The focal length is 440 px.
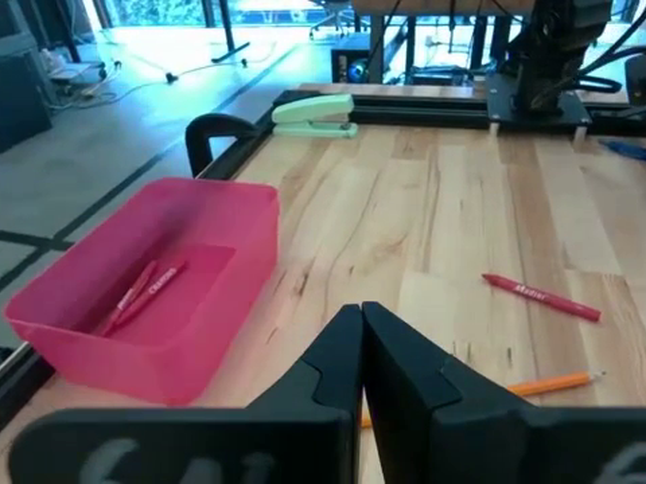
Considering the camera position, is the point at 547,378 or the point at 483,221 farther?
the point at 483,221

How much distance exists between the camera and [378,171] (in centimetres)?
52.5

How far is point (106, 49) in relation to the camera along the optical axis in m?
4.34

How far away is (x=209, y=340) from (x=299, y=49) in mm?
4405

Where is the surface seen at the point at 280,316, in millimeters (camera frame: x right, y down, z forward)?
(-33, 58, 340)

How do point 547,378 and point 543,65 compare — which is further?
point 543,65

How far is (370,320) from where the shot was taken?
3.68 inches

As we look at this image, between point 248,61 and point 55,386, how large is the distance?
13.415ft

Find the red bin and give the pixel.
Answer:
(152, 303)

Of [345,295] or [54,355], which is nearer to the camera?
[54,355]

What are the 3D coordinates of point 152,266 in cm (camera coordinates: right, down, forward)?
(-15.2, 2.2, 38.7)

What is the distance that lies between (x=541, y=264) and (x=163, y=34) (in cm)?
534.4

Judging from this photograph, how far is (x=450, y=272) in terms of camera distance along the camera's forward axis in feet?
1.22

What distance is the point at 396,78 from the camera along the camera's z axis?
8.907 feet

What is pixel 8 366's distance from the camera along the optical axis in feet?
0.94

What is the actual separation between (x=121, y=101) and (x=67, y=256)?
11.661 ft

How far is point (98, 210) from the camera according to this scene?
2.08 metres

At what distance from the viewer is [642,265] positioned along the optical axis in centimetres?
36.5
